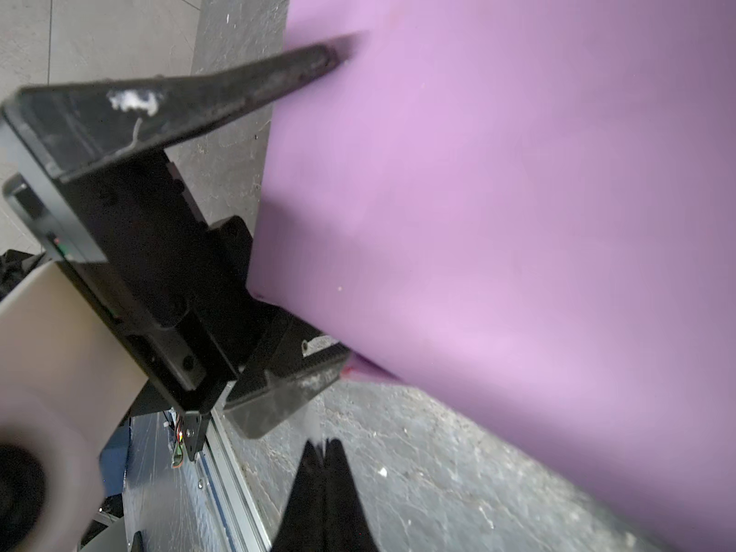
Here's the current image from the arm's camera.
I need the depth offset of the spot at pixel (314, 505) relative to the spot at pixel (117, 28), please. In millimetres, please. About -374mm.
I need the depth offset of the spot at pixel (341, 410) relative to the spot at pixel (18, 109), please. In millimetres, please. About 121mm.
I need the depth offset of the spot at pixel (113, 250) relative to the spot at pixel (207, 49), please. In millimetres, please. About -321mm.
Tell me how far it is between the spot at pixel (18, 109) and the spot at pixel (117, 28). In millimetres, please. About 589mm.
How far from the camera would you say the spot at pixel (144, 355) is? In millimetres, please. About 107mm.
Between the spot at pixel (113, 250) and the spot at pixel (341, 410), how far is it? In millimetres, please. About 143mm.
